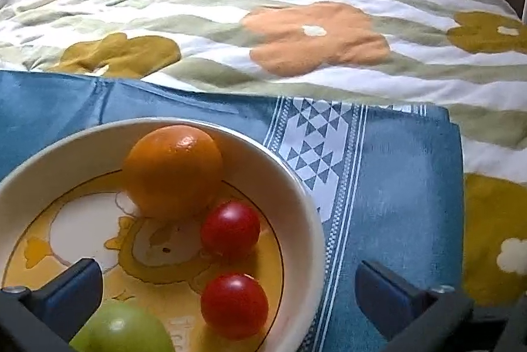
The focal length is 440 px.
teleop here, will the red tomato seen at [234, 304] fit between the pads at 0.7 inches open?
no

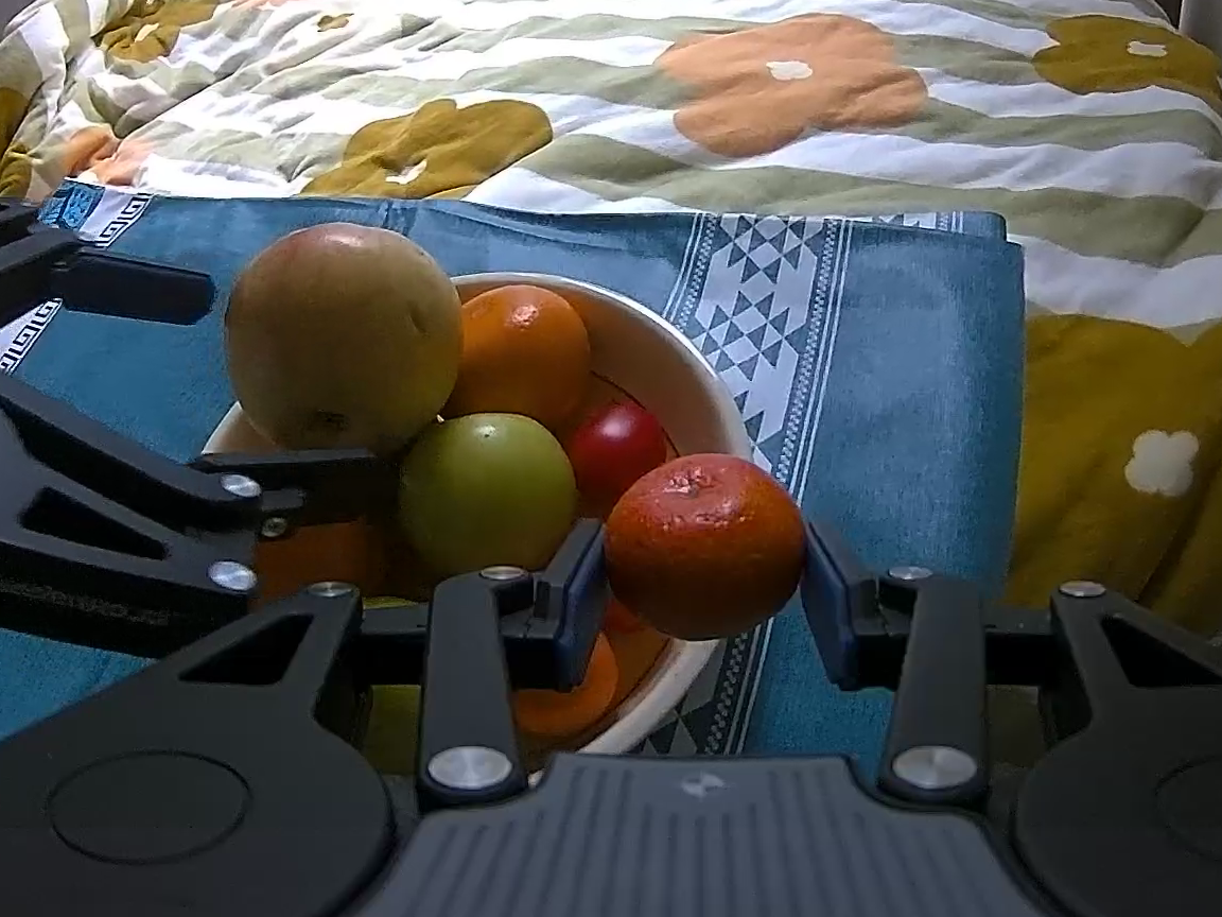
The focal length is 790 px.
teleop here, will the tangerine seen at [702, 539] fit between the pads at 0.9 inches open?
no

